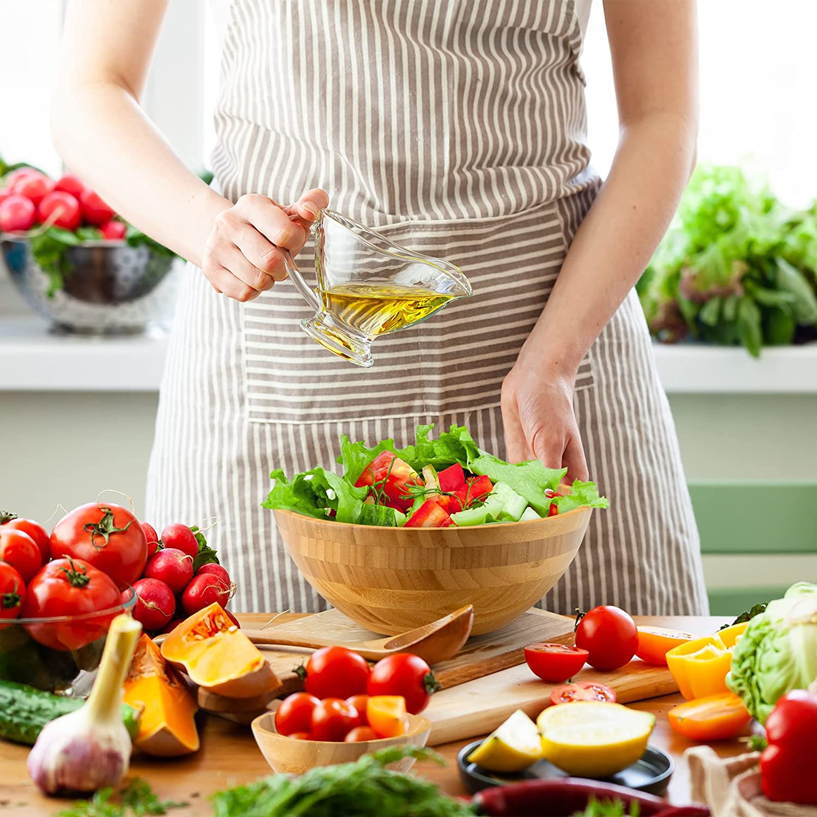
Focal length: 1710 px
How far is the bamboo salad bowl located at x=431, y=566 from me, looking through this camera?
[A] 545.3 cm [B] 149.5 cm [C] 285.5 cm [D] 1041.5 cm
[B]
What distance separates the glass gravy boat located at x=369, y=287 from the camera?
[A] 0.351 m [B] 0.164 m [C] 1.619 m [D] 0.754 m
[C]
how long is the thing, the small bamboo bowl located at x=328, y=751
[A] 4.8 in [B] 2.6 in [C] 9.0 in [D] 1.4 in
[A]
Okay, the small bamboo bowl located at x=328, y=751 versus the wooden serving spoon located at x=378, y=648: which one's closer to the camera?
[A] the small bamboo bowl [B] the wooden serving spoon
[A]
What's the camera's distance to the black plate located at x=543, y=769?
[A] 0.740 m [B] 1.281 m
[B]
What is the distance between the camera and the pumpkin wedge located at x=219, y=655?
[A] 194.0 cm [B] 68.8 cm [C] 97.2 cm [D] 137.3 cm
[D]
